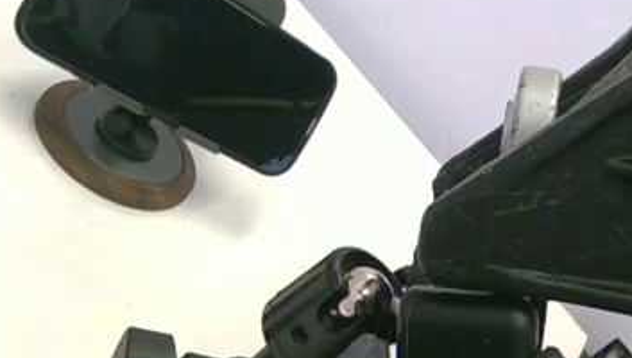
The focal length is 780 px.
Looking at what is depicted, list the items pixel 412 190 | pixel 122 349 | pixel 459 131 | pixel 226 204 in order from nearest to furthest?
pixel 122 349, pixel 226 204, pixel 412 190, pixel 459 131

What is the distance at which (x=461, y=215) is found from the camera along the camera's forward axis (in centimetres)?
13.1

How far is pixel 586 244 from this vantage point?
0.125 metres

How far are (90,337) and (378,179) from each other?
337mm

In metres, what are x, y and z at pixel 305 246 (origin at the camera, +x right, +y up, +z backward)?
(-0.006, -0.047, -0.548)

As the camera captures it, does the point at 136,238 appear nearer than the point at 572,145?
No

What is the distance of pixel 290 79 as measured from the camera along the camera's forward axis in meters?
0.452

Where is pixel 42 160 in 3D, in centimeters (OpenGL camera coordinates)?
(-14.0, 0.8, -45.2)

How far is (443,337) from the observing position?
0.438 ft

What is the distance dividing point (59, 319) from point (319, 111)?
17.5cm

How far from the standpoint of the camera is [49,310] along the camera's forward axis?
0.386 meters

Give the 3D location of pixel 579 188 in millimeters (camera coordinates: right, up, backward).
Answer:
(44, -1, -125)

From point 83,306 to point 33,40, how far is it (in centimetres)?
12.7

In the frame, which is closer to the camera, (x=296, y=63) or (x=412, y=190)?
(x=296, y=63)

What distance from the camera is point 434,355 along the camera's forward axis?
13.4cm

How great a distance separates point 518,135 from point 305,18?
2.234ft

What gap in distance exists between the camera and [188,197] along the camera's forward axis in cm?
50.3

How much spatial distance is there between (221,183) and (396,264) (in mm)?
154

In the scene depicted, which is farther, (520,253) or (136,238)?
(136,238)

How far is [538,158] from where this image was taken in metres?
0.126

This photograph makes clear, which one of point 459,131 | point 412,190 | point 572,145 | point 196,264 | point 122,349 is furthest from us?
point 459,131

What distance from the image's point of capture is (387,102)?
0.795 m
